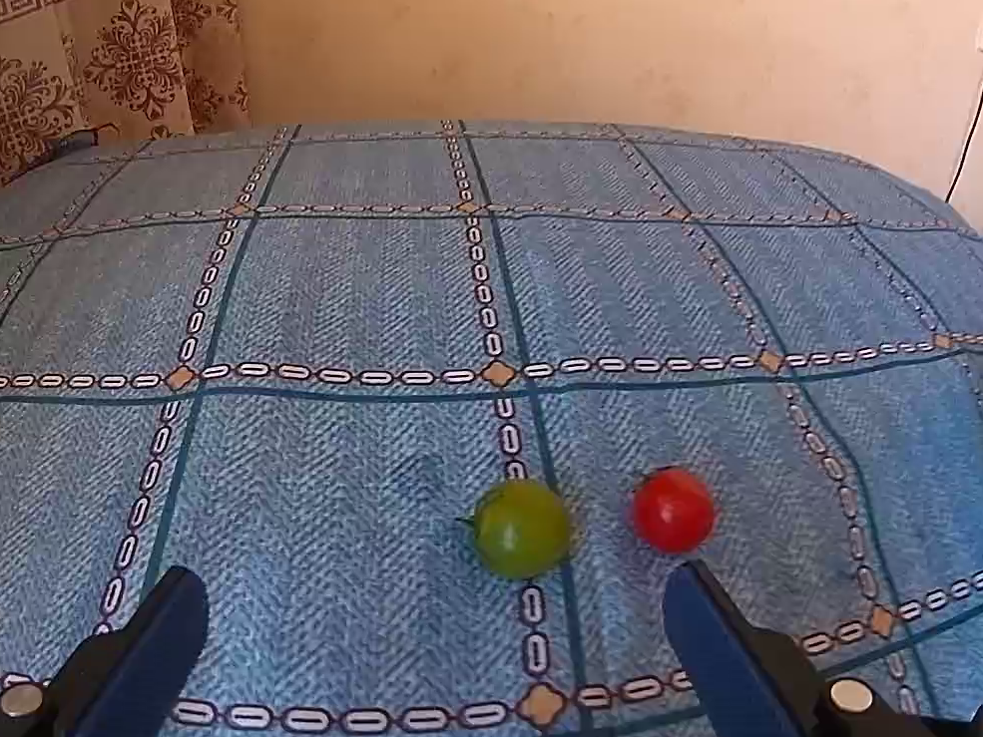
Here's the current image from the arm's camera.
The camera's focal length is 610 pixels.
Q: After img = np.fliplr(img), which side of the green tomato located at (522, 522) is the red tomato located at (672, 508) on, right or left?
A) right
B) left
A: B
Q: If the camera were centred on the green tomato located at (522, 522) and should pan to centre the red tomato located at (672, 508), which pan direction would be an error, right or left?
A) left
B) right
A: A
